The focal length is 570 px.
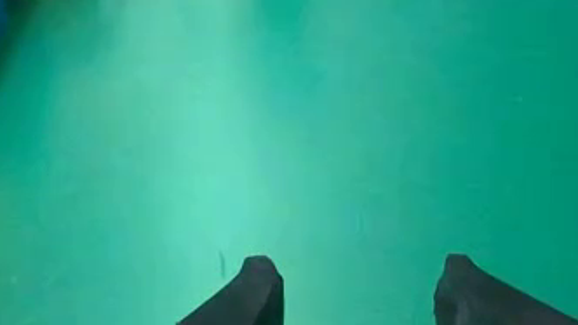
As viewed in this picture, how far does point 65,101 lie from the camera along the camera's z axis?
30.6 centimetres

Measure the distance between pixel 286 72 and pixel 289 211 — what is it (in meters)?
0.091

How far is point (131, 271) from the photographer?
0.220 meters

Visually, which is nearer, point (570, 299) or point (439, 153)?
point (570, 299)

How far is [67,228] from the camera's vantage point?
23.9 centimetres

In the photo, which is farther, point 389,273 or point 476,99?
point 476,99

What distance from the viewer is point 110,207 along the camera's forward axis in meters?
0.248

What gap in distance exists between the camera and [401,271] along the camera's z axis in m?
0.205

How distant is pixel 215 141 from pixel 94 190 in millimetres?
58

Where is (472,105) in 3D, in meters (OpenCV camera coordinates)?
(0.085, -0.026, 0.259)

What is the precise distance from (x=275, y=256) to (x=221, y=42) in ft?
0.484

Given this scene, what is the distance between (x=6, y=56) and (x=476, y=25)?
27.6 cm

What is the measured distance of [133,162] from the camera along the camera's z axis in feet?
0.872

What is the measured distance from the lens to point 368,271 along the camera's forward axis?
206mm

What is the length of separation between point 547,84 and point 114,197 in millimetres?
206

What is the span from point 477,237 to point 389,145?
5.9 cm

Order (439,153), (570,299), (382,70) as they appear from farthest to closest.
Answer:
(382,70), (439,153), (570,299)

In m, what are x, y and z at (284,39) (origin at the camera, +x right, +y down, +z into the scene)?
(-0.002, -0.068, 0.313)

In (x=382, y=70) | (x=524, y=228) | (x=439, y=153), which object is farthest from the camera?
(x=382, y=70)

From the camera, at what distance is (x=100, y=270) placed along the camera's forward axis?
0.222 m

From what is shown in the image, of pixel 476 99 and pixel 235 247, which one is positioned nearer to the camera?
pixel 235 247

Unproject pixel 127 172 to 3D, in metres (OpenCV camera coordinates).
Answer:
(-0.074, 0.005, 0.261)

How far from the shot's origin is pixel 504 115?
253 mm
